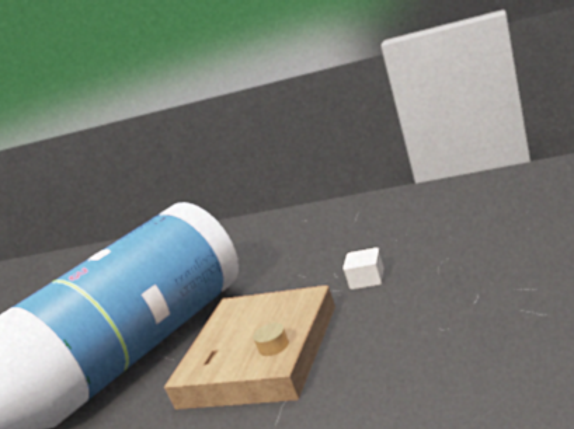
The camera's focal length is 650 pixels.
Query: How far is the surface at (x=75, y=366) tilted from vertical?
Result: 2°
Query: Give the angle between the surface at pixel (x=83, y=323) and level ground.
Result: 59°
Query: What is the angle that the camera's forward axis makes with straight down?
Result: 69°
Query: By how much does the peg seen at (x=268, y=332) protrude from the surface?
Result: 0.9 cm
